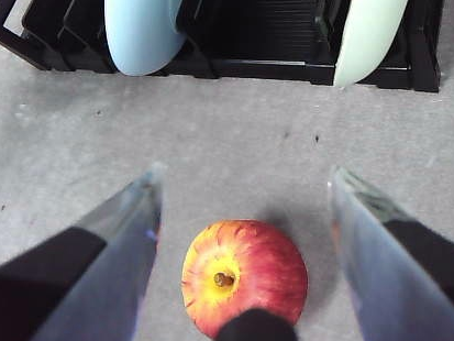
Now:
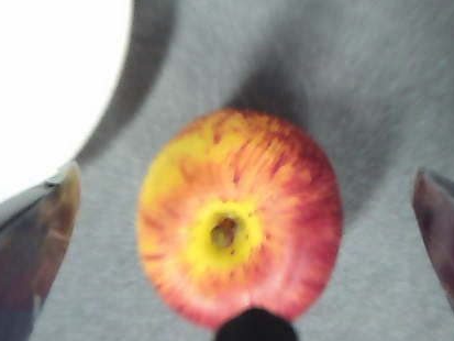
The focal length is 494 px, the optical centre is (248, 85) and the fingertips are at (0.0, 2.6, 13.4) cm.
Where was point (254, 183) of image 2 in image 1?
[228, 242]
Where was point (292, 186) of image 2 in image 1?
[246, 238]
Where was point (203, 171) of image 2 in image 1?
[203, 244]
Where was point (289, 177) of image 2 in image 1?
[244, 234]
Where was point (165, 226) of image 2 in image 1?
[191, 282]
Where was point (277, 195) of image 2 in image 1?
[239, 244]
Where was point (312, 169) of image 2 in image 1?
[257, 229]
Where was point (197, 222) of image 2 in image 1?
[207, 276]
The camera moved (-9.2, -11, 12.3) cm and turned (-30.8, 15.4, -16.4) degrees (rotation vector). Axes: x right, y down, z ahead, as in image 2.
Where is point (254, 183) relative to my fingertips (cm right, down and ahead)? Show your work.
Same point in image 1: (228, 242)
Lens distortion: small
Without the rotation = (228, 242) rotated by (30.8, -15.4, 16.4) degrees = (84, -61)
Parallax in y = -61 - 183 = -244 px
Pixels from centre = -61 - 85 = -146 px
Depth = (focal length * move down - pixels from centre * move ahead) / parallax = (494 * (-11) - (-146) * 12.3) / (-244) = (-5434 - (-1795.8)) / (-244) = -3638.2 / (-244) = 14.9 cm
Right of the camera = (x - centre x) * depth / focal length = (254 - 248) * 14.9 / 494 = 0.2 cm
Down from the camera = (y - centre y) * depth / focal length = (183 - 85) * 14.9 / 494 = 3.0 cm
From the fingertips = (right, down, depth) - fingertips = (0.2, 3.0, 14.9) - (0.0, 2.6, 13.4) = (0.2, 0.4, 1.5) cm
Is that point where the fingertips would close? maybe
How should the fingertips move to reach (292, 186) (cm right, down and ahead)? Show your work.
Same point in image 1: (246, 238)
Lens distortion: small
Without the rotation = (246, 238) rotated by (30.8, -15.4, 16.4) degrees = (104, -59)
Parallax in y = -59 - 186 = -245 px
Pixels from centre = -59 - 85 = -144 px
Depth = (focal length * move down - pixels from centre * move ahead) / parallax = (494 * (-11) - (-144) * 12.3) / (-245) = (-5434 - (-1771.2)) / (-245) = -3662.8 / (-245) = 15.0 cm
Right of the camera = (x - centre x) * depth / focal length = (292 - 248) * 15.0 / 494 = 1.3 cm
Down from the camera = (y - centre y) * depth / focal length = (186 - 85) * 15.0 / 494 = 3.1 cm
From the fingertips = (right, down, depth) - fingertips = (1.3, 3.1, 15.0) - (0.0, 2.6, 13.4) = (1.3, 0.5, 1.6) cm
Is that point where the fingertips would close? maybe
